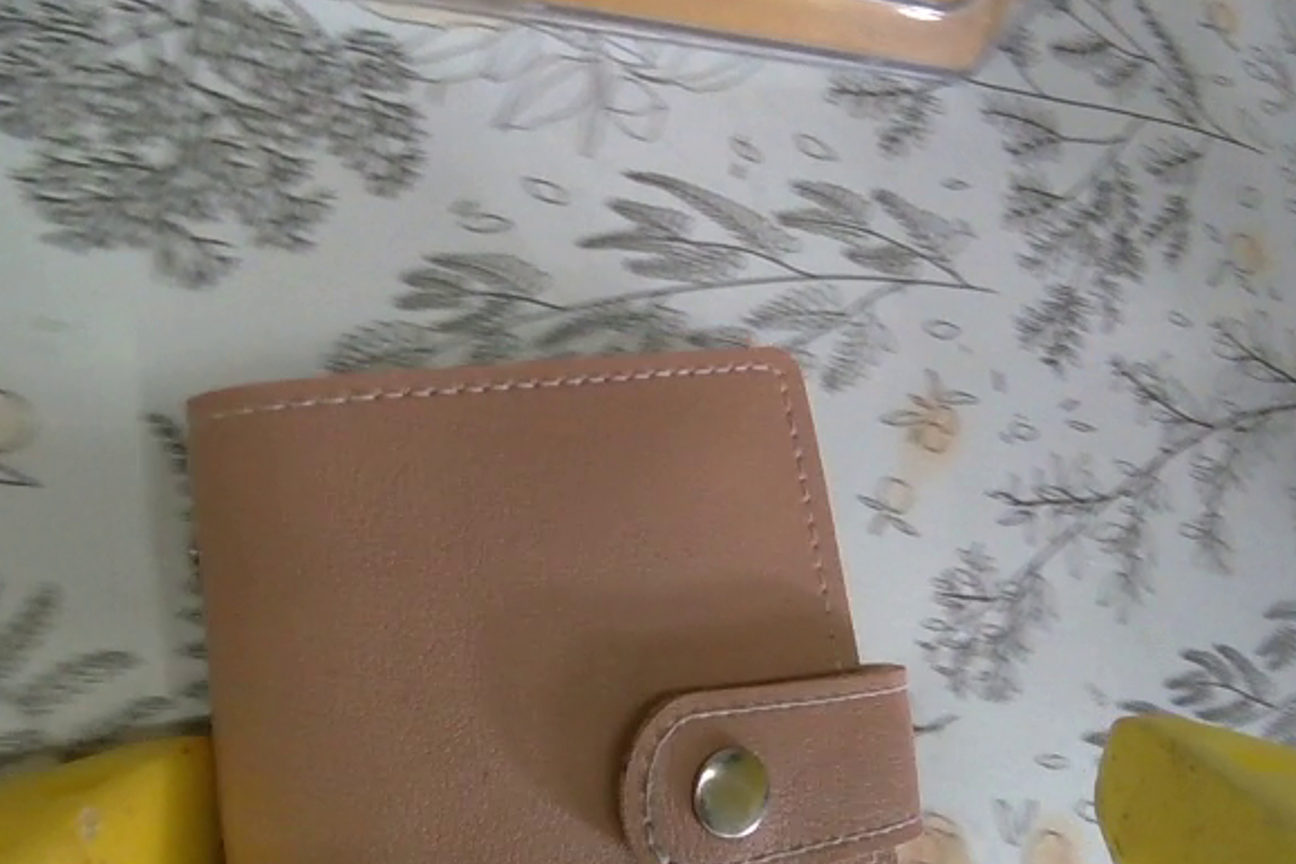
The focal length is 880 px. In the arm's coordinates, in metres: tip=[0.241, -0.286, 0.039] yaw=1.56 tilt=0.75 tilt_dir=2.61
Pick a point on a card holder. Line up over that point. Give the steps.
Card holder: at (509, 654)
Going straight down, the gripper lands at: (649, 765)
Offset right in the picture ≈ -0.015 m
Offset up in the picture ≈ 0.012 m
Picture right, in the arm's axes = (cos(yaw), sin(yaw)) = (cos(1.56), sin(1.56)) = (0.011, 1.000)
Picture up, in the arm's axes = (-sin(yaw), cos(yaw)) = (-1.000, 0.011)
Move = offset right · picture right + offset up · picture up = -0.015 · (0.011, 1.000) + 0.012 · (-1.000, 0.011) = (-0.012, -0.015) m
New position = tip + move = (0.241, -0.286) + (-0.012, -0.015) = (0.229, -0.301) m
Length of the move = √((-0.012)² + (-0.015)²) = 0.019 m
Lined up already (within 0.02 m)? 0.019 < 0.02, so yes
